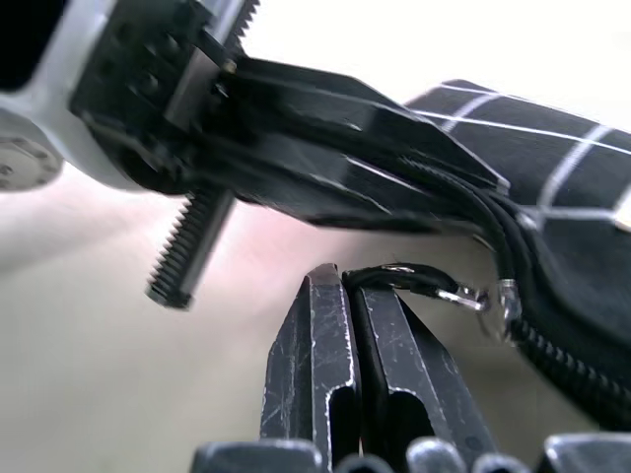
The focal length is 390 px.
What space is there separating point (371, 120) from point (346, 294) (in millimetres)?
41

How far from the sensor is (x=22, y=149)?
15.4 cm

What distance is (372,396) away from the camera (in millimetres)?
61

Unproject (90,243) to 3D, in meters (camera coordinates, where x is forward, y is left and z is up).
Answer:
(0.211, 0.120, -0.004)

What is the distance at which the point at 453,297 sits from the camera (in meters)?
0.08

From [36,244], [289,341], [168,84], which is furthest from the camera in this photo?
[36,244]

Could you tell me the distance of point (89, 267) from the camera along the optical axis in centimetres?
20.1

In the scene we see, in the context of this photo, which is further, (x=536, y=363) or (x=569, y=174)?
(x=569, y=174)

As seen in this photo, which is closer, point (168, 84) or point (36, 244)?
point (168, 84)

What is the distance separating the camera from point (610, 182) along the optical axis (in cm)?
9.4

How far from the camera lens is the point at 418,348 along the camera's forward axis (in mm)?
65

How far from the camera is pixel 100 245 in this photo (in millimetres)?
207

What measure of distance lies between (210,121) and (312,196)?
3.7cm

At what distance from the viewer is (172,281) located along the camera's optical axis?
0.356ft

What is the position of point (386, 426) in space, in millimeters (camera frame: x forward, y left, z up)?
(60, -12, -30)

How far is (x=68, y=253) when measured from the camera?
21.1 cm

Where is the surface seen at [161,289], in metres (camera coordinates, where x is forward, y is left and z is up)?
(0.109, 0.042, -0.015)

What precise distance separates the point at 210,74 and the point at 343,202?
4.8 cm

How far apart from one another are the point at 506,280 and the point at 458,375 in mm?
22

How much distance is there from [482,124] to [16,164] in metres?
0.18

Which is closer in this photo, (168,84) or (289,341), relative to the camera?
(289,341)

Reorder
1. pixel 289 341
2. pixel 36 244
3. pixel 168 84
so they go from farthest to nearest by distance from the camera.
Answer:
1. pixel 36 244
2. pixel 168 84
3. pixel 289 341

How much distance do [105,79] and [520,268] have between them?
9.6cm
